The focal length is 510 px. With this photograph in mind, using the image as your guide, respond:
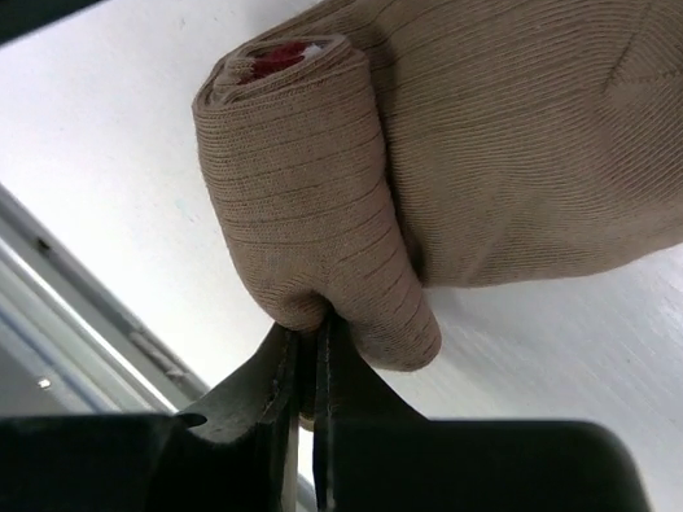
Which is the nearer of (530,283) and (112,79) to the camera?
(530,283)

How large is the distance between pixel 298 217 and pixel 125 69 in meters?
0.10

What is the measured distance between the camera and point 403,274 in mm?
125

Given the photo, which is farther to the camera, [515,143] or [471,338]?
[471,338]

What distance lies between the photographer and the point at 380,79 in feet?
0.38

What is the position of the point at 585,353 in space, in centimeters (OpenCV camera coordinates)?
(6.6, 2.6, 13.9)

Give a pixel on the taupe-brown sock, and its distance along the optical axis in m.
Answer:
(459,160), 0.115 m

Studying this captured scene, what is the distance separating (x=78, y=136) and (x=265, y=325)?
10.2 cm

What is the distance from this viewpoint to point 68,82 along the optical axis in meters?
0.18

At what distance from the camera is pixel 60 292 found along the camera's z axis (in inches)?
9.98

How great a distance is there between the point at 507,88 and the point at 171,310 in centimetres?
16.7

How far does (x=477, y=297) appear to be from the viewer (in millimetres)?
146

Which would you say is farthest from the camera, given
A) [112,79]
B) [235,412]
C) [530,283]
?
[112,79]

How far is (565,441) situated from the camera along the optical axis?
1.29 inches

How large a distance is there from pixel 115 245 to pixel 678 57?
0.20 m

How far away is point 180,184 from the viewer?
0.18 m

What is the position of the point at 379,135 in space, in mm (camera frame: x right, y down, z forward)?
(8, -27, 116)

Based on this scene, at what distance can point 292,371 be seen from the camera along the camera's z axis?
0.10 meters
